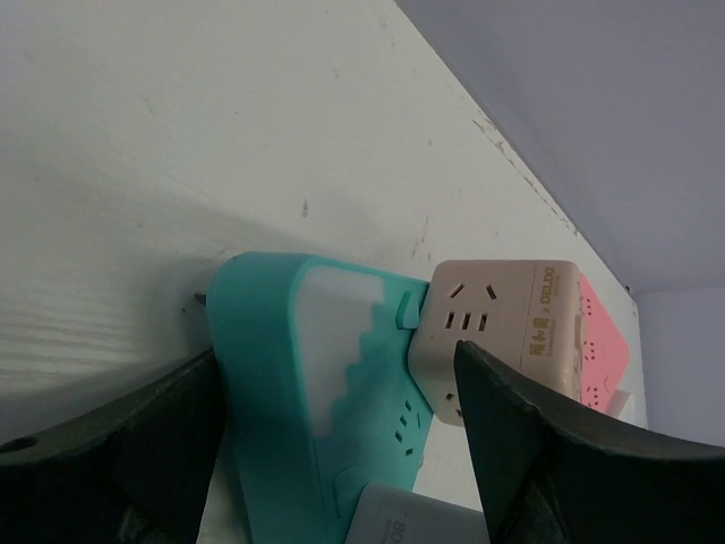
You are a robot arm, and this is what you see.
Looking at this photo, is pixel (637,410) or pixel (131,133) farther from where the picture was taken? It's pixel (637,410).
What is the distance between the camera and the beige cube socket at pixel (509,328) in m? It's roughly 0.153 m from the lens.
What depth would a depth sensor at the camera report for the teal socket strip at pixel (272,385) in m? The teal socket strip at pixel (272,385) sits about 0.118 m away.
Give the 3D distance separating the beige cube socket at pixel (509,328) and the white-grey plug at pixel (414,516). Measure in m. I'd say 0.068 m.
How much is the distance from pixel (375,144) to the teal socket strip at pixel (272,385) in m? It's about 0.156 m.
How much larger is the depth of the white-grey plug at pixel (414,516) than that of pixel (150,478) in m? Depth difference is 0.038 m.
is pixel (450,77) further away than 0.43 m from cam no
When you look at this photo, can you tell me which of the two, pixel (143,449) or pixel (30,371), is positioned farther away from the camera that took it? Pixel (30,371) is further away.
